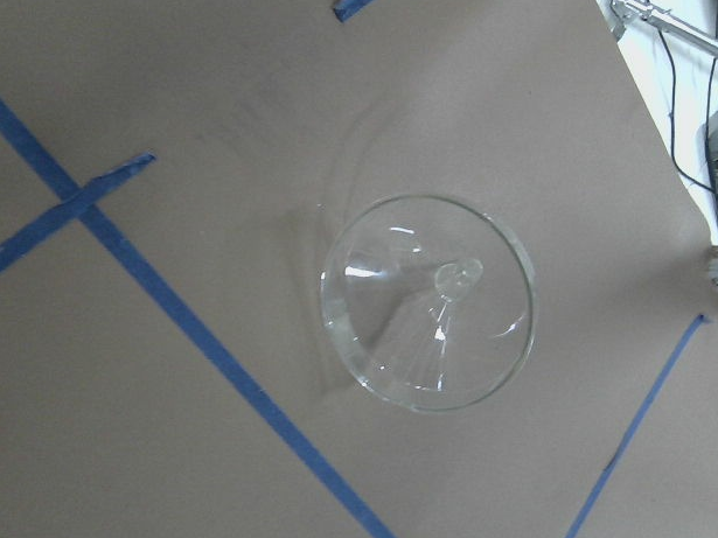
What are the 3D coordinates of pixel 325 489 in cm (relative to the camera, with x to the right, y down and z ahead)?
(-1.9, 12.2, 29.9)

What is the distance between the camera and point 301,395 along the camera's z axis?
29.2 cm

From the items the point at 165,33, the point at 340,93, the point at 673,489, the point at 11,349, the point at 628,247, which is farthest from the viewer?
the point at 673,489

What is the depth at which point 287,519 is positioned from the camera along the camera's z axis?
0.286 meters

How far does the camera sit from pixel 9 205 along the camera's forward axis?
0.220 m

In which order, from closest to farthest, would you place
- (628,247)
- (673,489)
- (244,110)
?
1. (244,110)
2. (628,247)
3. (673,489)

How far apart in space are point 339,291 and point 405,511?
5.61 inches

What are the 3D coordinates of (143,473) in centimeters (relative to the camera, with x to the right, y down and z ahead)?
(-9.9, 9.4, 24.7)

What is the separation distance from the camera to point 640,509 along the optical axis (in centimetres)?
46.6

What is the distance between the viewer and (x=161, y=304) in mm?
253

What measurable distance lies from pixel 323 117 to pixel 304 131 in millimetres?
16

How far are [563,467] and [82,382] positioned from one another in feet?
1.123

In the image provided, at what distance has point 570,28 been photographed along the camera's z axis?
41.8cm

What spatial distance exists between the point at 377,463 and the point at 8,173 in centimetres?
23.9

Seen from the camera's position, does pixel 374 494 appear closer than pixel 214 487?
No

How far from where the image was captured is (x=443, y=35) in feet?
1.142

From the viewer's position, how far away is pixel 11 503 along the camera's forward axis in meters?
0.219

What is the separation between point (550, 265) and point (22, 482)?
0.347m

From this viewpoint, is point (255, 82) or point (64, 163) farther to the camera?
point (255, 82)

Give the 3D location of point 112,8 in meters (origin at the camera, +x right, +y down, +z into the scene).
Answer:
(-0.111, -0.117, 0.242)

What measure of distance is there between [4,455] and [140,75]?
0.174m

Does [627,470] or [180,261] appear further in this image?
[627,470]

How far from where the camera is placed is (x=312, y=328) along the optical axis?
0.971 feet
